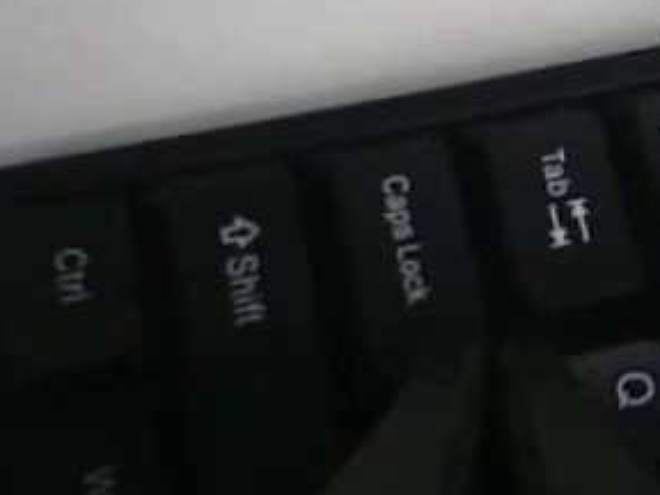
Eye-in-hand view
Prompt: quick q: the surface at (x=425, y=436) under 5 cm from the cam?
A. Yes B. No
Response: B. No

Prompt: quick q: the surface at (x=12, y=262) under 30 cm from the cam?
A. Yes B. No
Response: A. Yes

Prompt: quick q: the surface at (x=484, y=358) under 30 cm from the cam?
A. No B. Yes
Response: B. Yes

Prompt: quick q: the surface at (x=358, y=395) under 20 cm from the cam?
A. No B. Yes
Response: B. Yes

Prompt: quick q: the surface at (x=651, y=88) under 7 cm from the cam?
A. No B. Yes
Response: A. No

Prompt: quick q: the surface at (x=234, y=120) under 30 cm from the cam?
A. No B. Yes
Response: B. Yes

